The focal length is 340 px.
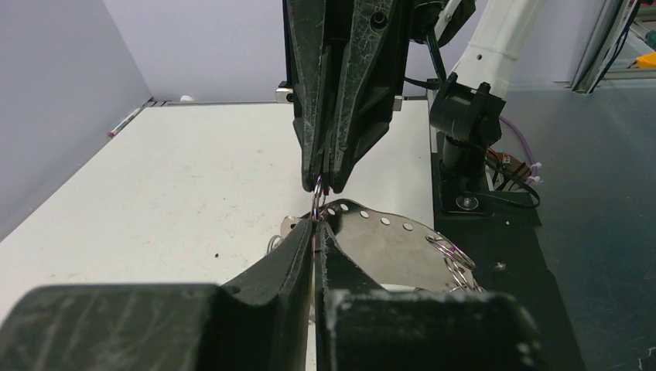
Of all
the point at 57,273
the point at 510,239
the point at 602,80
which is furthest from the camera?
the point at 602,80

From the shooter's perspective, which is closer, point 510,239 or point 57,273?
point 510,239

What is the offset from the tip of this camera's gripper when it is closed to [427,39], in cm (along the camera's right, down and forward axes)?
(9.0, -14.3, 13.0)

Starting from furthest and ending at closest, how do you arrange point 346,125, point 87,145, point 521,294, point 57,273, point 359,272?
1. point 87,145
2. point 57,273
3. point 521,294
4. point 346,125
5. point 359,272

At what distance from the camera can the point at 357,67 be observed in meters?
0.151

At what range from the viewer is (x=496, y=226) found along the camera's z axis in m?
0.450

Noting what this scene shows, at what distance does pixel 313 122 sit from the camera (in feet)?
0.482

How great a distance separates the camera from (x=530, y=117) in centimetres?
61.7

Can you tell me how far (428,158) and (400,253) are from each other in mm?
449

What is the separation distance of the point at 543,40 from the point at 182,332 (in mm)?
817

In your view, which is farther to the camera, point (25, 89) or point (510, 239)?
point (25, 89)

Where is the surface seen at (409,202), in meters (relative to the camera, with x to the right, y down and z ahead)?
(0.126, 0.019, 0.507)

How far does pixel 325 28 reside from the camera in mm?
158

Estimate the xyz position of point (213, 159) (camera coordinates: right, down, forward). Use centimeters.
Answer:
(-22.0, -5.9, 65.6)

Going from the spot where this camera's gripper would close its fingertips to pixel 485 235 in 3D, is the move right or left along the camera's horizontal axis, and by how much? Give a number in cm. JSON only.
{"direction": "right", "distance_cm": 21.6}

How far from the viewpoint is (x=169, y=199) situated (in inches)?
23.12

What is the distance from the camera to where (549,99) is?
0.653 m

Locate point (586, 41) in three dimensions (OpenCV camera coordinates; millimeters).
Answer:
(489, -279, 621)

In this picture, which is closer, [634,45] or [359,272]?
[359,272]

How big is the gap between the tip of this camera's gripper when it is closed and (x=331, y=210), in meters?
0.016

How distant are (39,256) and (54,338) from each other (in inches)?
26.05

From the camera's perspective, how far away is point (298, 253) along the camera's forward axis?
10.3 centimetres

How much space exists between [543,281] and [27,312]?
0.461 meters

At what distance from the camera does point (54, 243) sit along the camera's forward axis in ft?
1.778

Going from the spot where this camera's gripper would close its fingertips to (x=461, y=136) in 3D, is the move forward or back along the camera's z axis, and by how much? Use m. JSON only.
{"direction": "forward", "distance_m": 0.290}

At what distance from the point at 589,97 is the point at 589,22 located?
5.31 inches

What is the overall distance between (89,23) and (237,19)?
0.333 m
